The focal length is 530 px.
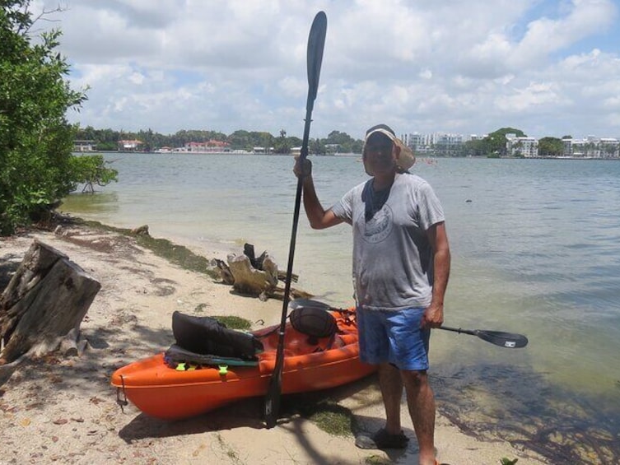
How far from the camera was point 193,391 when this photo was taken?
376 cm

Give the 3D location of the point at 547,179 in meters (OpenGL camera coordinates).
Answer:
(22.66, 5.03, -50.50)

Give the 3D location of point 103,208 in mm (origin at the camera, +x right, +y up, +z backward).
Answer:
(-8311, 960, -21387)

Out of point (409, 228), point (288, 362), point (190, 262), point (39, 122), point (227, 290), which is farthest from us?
point (190, 262)

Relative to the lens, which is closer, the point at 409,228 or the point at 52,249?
the point at 409,228

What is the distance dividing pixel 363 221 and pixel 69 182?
14746 millimetres

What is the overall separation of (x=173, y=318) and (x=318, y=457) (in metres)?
1.46

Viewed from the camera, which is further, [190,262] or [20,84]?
[190,262]

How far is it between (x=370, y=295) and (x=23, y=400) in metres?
2.67

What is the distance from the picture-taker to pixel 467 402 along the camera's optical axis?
17.2 ft

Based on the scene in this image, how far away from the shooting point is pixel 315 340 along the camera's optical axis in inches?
191

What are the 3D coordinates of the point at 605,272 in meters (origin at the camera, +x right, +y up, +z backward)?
(6.32, -0.85, -11.29)

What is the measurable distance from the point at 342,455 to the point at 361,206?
5.99 ft

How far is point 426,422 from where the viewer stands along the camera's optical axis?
3.36m

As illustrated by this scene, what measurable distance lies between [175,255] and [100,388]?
22.5ft

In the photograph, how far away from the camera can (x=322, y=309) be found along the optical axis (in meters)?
4.98

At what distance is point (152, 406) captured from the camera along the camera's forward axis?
12.1ft

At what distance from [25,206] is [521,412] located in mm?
5703

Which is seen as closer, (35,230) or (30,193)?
(30,193)

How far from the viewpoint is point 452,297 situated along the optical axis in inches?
359

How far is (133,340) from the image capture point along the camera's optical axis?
5446 millimetres

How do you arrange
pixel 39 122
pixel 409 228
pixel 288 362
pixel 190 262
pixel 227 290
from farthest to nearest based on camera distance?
pixel 190 262, pixel 227 290, pixel 39 122, pixel 288 362, pixel 409 228

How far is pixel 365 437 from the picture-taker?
402 cm
